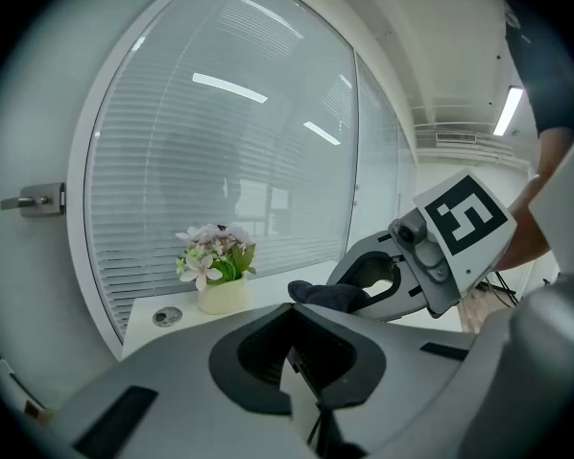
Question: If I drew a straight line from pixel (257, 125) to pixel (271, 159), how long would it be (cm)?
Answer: 12.0 cm or so.

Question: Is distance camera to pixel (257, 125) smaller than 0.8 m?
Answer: yes

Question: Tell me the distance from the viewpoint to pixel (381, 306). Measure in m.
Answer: Approximately 0.116 m.

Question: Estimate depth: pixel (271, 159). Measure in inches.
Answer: About 18.0 in from the camera.

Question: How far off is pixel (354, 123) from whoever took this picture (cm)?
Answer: Pixel (354, 123) sits about 70.7 cm away.

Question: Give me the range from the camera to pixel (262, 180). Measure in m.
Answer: That's 0.453 m.

